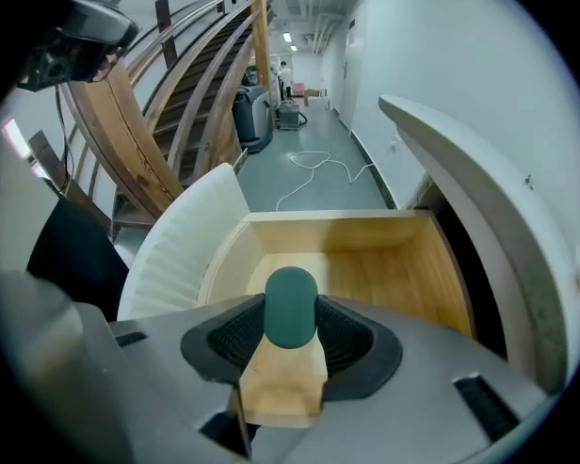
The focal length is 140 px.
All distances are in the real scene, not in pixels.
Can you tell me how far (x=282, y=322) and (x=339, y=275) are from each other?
0.507ft

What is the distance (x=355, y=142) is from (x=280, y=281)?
2253 mm

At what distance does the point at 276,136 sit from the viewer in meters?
1.850

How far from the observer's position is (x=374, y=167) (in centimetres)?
123.4

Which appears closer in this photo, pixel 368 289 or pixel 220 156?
pixel 368 289

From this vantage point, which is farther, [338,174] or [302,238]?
[338,174]

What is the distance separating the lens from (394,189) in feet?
3.060

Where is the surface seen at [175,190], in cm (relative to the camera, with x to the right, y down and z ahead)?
(-48.3, -17.3, 49.4)

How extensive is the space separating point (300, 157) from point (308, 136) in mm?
662

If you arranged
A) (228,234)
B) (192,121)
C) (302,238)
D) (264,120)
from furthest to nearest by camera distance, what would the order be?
1. (264,120)
2. (192,121)
3. (302,238)
4. (228,234)

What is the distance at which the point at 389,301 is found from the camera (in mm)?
201

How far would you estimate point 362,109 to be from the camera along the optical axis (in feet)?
4.384

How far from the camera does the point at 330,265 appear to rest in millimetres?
241

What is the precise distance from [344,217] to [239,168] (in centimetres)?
146.1

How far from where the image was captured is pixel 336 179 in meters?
1.243

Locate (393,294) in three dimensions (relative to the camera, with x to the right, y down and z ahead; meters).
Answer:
(0.181, 0.111, 0.206)

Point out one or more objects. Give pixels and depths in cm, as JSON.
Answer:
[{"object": "open drawer", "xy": [387, 271], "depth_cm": 22.8}]

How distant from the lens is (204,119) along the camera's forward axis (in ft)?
2.631
